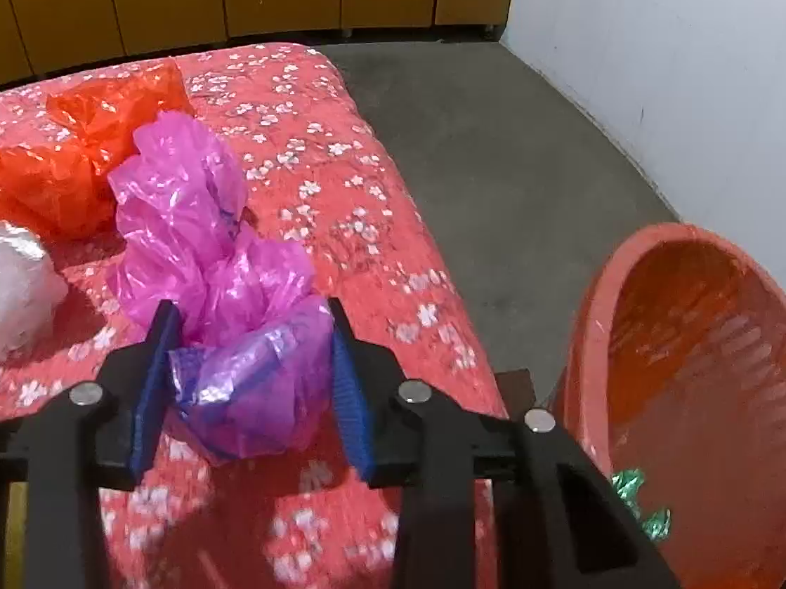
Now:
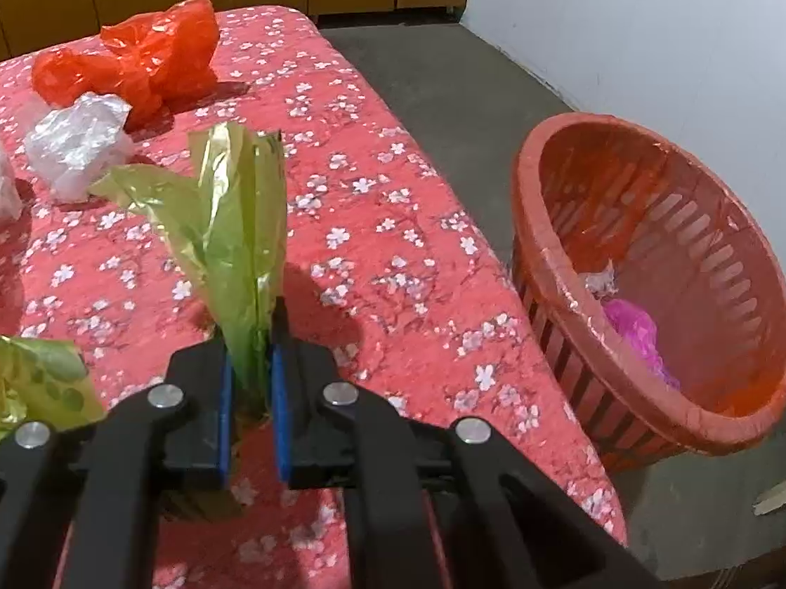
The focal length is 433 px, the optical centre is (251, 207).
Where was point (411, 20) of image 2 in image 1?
[449, 37]
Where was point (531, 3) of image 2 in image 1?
[575, 27]
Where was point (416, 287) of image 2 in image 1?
hidden
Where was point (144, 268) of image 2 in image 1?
hidden
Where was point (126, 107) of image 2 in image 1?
[39, 249]
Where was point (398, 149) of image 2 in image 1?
[429, 314]
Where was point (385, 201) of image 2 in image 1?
hidden
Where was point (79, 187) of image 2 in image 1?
out of view
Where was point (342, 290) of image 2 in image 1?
[306, 560]
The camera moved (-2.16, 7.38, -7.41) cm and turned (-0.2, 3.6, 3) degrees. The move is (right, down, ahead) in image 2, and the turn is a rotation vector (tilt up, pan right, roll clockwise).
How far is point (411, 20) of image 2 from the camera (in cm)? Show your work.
In image 1: (449, 37)
Lens distortion: too large to triangulate
Depth by eye ≈ 168.4 cm
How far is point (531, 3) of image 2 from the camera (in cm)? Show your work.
In image 1: (575, 27)
Lens distortion: too large to triangulate
Depth by eye ≈ 120.6 cm
